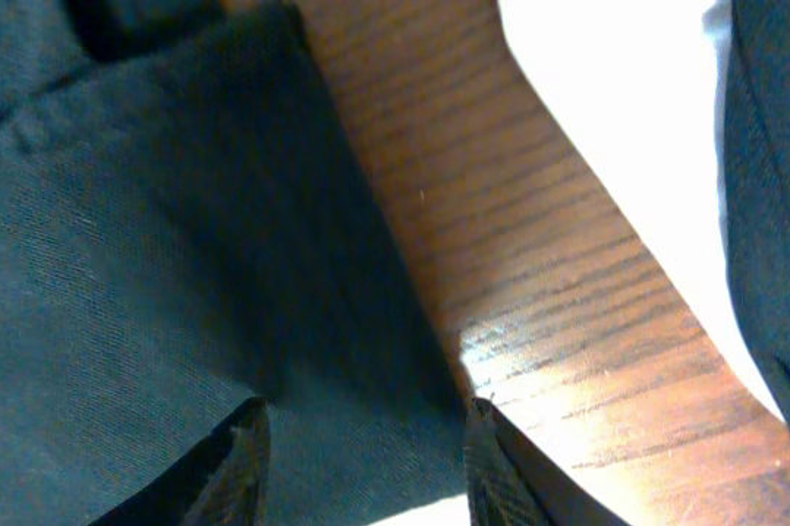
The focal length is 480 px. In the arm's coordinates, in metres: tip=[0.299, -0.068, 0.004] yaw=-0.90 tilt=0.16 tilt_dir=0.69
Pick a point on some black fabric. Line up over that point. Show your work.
Black fabric: at (784, 78)
Where the gripper would land: (367, 401)
Offset right in the image ~ 0.070 m
Offset up in the image ~ 0.067 m
Image right, in the arm's axes = (cos(yaw), sin(yaw)) = (cos(-0.90), sin(-0.90)) = (0.622, -0.783)
Image up, in the arm's axes = (-sin(yaw), cos(yaw)) = (0.783, 0.622)
Move = offset right * image right + offset up * image up = 0.070 * (0.622, -0.783) + 0.067 * (0.783, 0.622) = (0.096, -0.013) m
New position = tip + move = (0.299, -0.068) + (0.096, -0.013) = (0.395, -0.081) m
Distance to move = sqrt(0.096**2 + (-0.013)**2) = 0.097 m
Lined up before the move (within 0.02 m)? 0.097 >= 0.02, so no
